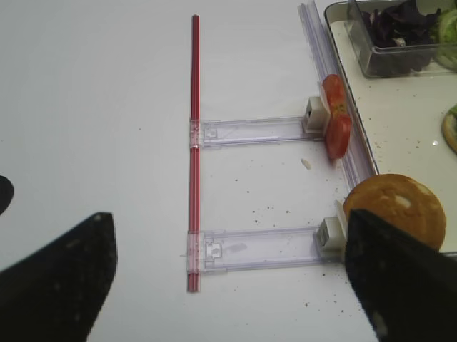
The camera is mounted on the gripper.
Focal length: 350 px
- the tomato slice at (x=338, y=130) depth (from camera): 35 centimeters
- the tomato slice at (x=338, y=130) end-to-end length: 5 centimeters
